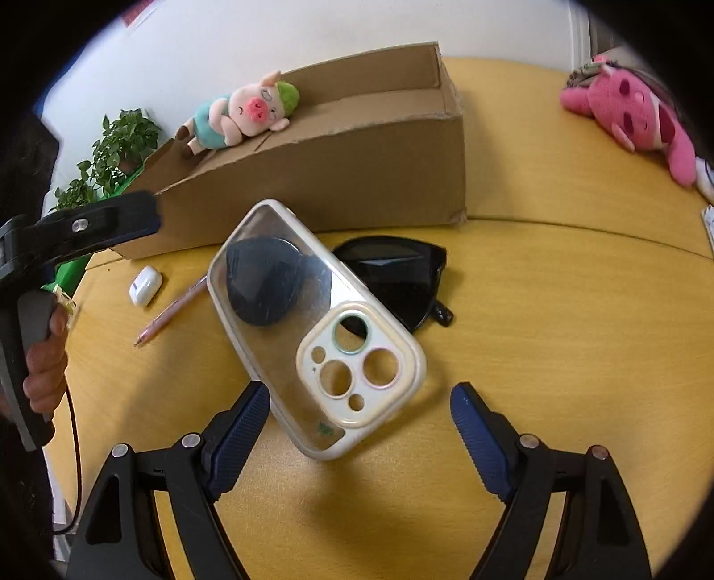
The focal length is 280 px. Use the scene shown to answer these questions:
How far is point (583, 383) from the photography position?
0.10m

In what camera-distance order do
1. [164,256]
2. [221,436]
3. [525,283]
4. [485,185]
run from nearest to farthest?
[221,436] < [525,283] < [485,185] < [164,256]

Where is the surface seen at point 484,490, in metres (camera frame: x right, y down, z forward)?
(0.057, 0.082, 0.095)

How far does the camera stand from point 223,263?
0.17 meters

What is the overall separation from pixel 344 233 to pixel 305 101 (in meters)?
0.37

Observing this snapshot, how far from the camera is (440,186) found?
0.15 meters

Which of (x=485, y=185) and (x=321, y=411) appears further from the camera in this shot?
(x=485, y=185)

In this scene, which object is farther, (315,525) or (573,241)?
(573,241)

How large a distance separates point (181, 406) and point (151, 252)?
0.710ft

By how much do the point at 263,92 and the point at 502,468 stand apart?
1.580 feet

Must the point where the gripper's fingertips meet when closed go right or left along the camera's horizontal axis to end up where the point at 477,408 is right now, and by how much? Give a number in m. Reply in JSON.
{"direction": "right", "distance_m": 0.043}

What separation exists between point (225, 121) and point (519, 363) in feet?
1.55

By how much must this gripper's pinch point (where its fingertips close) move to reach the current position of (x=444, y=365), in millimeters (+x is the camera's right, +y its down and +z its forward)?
(41, -8, 1)

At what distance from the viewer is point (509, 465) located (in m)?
0.06

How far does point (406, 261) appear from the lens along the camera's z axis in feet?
0.45

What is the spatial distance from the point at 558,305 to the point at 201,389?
9.11 inches

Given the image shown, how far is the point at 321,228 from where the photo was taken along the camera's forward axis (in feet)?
0.66

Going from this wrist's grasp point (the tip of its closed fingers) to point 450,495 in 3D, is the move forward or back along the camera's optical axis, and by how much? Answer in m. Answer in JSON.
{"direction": "back", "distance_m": 0.031}

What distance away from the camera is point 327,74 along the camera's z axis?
32.6cm

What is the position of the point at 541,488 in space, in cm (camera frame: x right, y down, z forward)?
(4.9, 4.8, 4.9)

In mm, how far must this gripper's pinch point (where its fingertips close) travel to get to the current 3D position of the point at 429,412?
36

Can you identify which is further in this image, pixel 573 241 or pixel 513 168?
pixel 513 168

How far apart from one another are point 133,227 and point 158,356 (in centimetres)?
14.9

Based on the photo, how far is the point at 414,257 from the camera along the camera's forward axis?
13.7 cm

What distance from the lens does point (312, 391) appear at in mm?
121

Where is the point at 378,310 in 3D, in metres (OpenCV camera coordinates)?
(0.008, 0.001, 0.120)

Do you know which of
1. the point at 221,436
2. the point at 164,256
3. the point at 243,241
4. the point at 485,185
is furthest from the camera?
the point at 164,256
